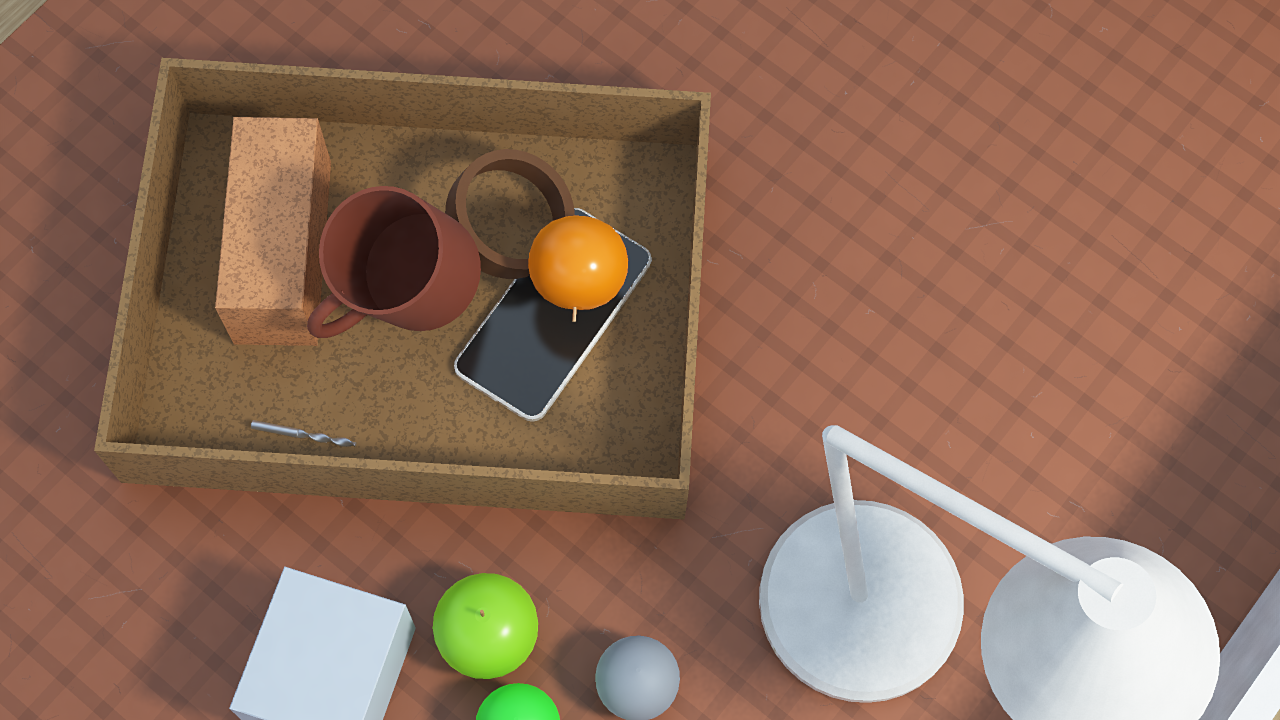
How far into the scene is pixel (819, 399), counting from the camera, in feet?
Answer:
4.5 feet
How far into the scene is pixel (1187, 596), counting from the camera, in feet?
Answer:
3.4 feet
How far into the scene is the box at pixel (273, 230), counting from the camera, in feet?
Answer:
4.4 feet
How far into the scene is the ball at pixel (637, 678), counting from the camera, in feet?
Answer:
4.1 feet
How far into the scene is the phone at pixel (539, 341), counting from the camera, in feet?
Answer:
4.5 feet
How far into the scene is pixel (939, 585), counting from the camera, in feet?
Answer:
4.3 feet
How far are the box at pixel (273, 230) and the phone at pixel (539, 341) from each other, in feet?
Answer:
0.7 feet
